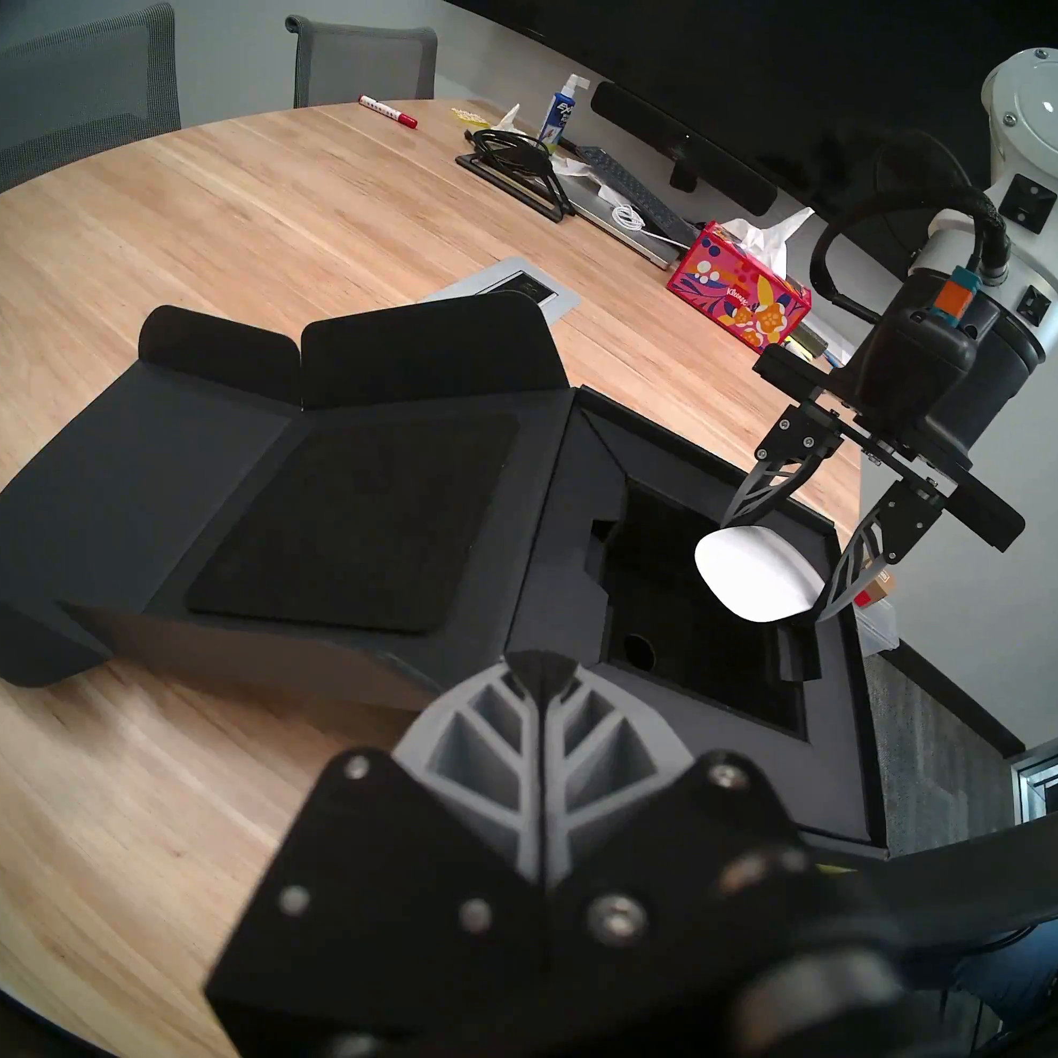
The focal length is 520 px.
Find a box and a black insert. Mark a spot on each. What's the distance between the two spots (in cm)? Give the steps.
Box: pixel (720, 281), depth ≈ 85.7 cm
Black insert: pixel (639, 563), depth ≈ 35.0 cm
Difference across the image ≈ 50.5 cm
Depth difference = 85.7 - 35.0 = 50.7 cm
Straight-line distance = sqrt(difference across the image^2 + depth difference^2) = sqrt(50.5^2 + 50.7^2) = 71.6 cm
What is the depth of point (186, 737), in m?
0.257
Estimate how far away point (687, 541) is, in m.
0.330
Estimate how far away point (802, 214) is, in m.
0.834
